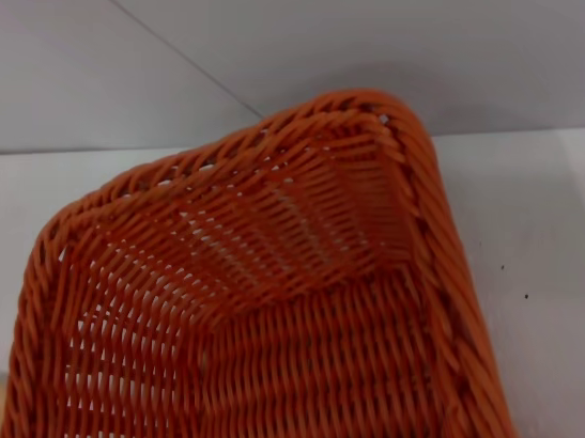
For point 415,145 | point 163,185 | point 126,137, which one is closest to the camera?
point 415,145

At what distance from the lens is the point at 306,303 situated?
0.314 m

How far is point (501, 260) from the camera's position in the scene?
10.64 inches

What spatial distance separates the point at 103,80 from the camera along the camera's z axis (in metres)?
0.351

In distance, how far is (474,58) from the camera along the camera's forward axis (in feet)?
0.797

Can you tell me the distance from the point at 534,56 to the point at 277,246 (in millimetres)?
136

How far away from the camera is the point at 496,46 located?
233 mm

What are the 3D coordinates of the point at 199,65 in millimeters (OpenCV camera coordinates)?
(-43, -71, 304)

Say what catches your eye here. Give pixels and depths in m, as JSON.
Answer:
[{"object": "orange basket", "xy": [286, 319], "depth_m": 0.318}]

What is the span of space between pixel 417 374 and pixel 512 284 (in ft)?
0.176

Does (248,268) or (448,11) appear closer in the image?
(448,11)

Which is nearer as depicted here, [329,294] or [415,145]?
[415,145]

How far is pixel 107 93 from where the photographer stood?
367mm

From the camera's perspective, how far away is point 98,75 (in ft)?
1.136

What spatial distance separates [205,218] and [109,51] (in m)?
0.097

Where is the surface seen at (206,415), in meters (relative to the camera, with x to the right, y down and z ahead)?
(-0.042, 0.097, 0.324)

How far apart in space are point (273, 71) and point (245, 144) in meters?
0.052

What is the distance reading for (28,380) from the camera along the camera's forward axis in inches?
10.95
